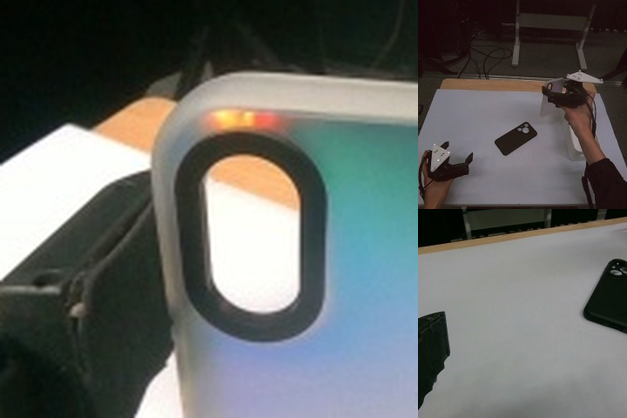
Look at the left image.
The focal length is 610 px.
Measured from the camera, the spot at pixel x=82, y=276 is 0.072 m away.
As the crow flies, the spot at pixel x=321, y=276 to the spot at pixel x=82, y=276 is 0.027 m.
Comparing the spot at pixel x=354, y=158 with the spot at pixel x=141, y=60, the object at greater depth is the spot at pixel x=141, y=60.
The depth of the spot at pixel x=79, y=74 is 1.414 m.
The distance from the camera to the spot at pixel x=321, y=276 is 0.075 m.
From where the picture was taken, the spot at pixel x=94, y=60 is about 1.430 m away.
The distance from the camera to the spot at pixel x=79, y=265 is 0.074 m.
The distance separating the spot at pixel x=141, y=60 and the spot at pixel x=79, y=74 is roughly 0.178 m.
